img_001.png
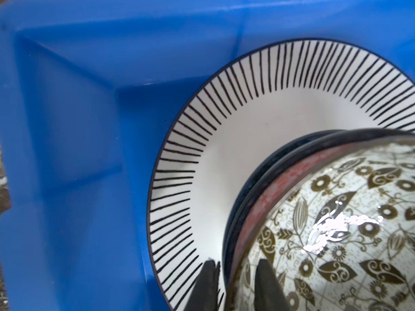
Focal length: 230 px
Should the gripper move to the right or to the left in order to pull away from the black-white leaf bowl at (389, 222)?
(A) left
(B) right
(A) left
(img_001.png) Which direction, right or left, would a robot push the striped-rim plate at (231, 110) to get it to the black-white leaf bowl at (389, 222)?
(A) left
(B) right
(B) right
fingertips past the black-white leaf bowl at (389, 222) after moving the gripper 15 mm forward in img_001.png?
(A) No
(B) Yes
(A) No
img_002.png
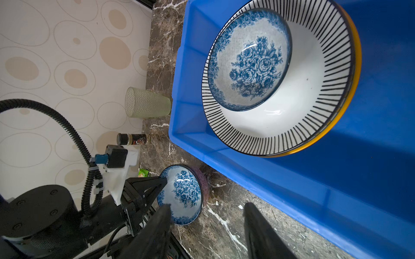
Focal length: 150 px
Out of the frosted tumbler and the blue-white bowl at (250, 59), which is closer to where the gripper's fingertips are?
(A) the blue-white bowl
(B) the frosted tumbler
(A) the blue-white bowl
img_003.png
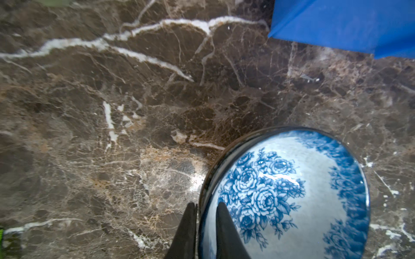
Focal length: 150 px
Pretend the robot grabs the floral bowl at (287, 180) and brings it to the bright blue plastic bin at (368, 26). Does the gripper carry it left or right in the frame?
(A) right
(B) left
(A) right
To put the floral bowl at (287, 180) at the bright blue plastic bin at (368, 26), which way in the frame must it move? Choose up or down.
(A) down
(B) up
(B) up
